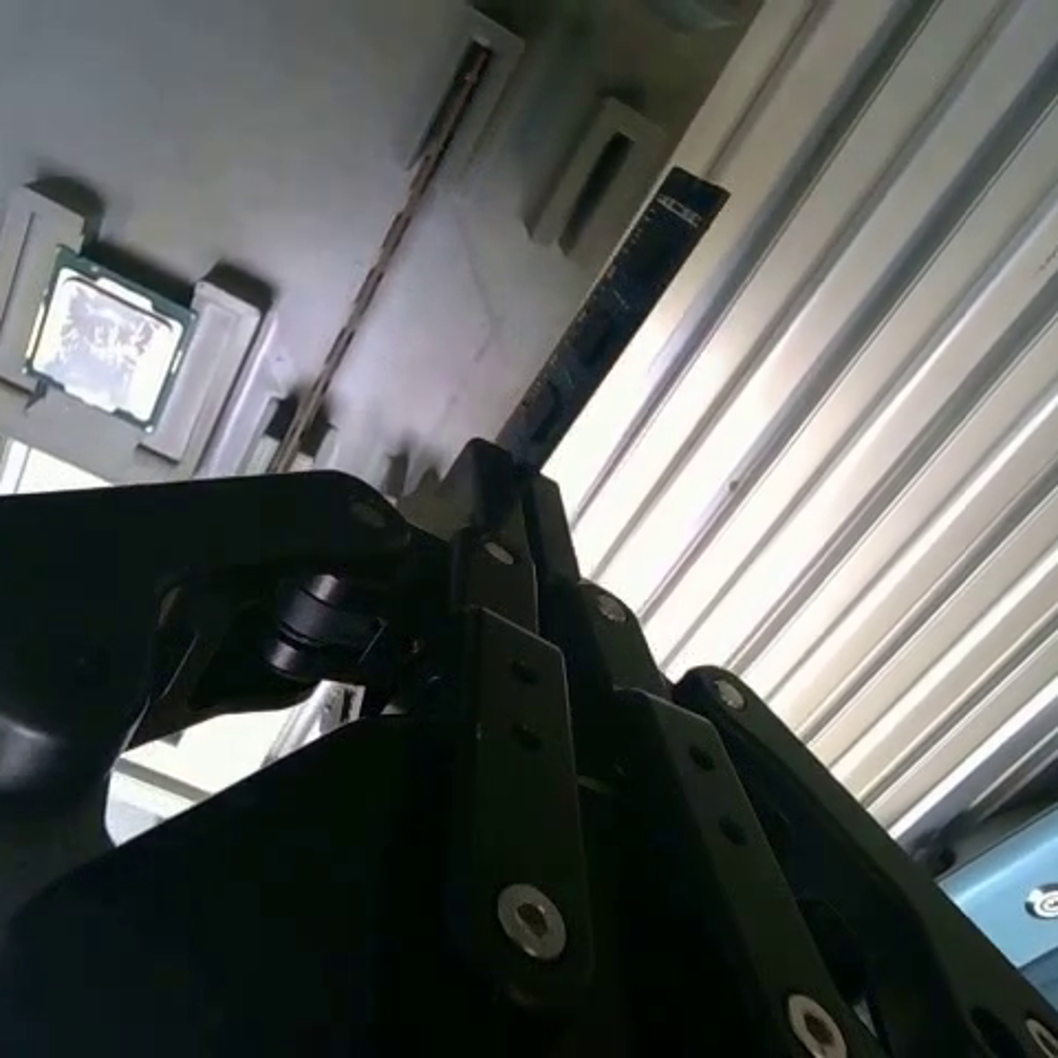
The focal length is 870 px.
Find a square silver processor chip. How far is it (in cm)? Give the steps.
Pixel: (106, 342)
Edge pixels: (43, 315), (178, 369)
Size in pixels = √((178 − 43)² + (369 − 315)²) = 145 px
Physical size ≈ 3.6 cm
Distance from the camera = focal length × physical size / size in pixels = 870 × 3.6 / 145 = 21.6 cm
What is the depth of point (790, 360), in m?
0.244
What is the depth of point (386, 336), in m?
0.233
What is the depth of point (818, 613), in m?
0.283
